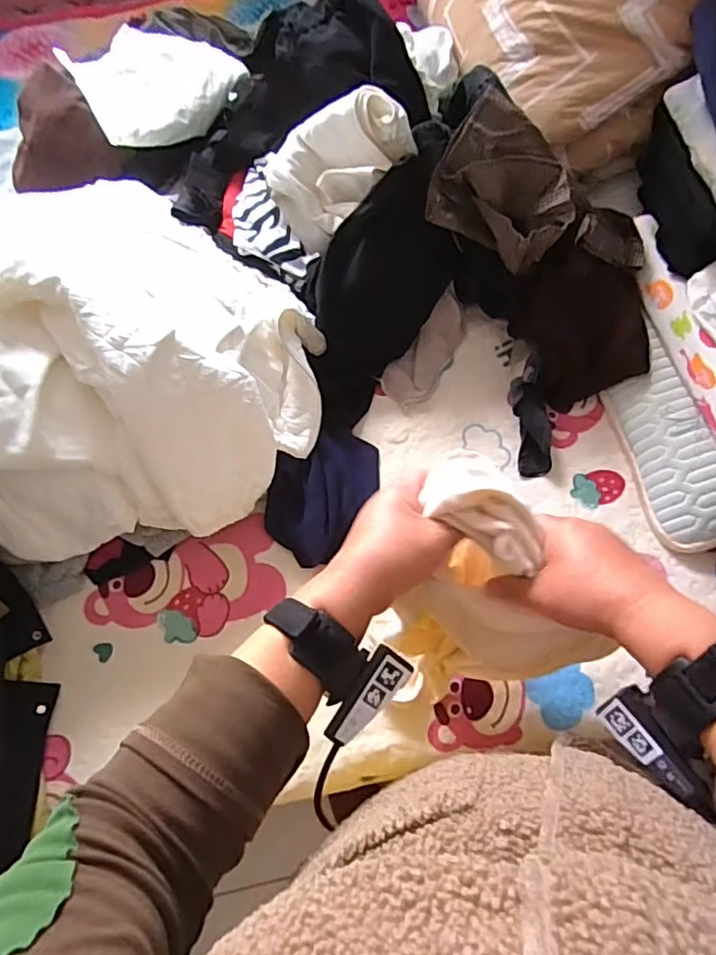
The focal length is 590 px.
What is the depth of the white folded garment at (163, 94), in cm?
105.8
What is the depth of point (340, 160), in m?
0.887
